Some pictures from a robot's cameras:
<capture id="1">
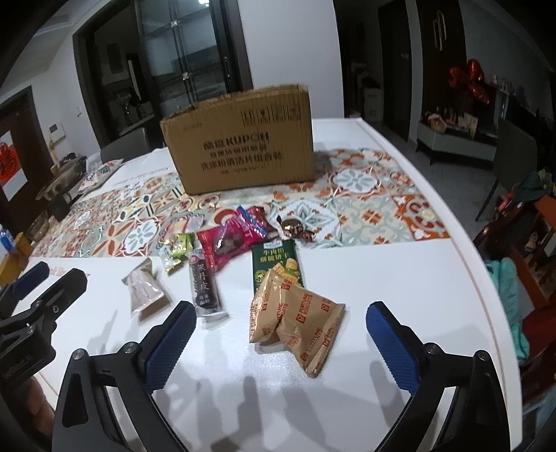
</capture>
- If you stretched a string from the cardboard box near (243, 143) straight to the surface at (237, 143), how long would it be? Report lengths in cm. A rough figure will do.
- 1 centimetre
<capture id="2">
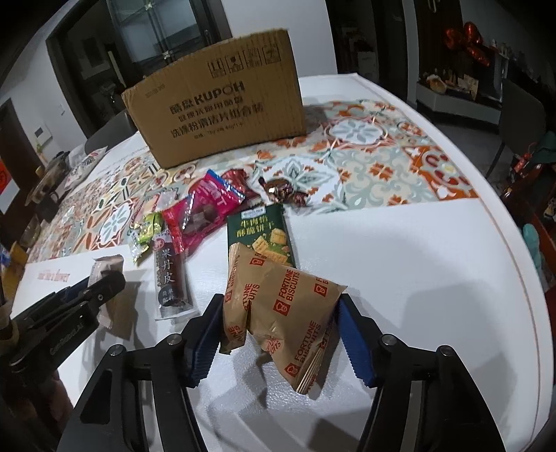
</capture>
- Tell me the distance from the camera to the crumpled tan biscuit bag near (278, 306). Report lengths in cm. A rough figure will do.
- 9 centimetres
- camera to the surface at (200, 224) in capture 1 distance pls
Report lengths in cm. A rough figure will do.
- 30 centimetres
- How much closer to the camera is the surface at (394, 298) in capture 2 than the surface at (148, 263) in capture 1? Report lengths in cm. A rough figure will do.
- 11 centimetres
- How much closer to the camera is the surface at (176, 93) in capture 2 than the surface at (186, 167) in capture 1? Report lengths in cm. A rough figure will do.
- 13 centimetres
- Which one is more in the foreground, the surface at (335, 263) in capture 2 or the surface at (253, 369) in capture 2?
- the surface at (253, 369) in capture 2
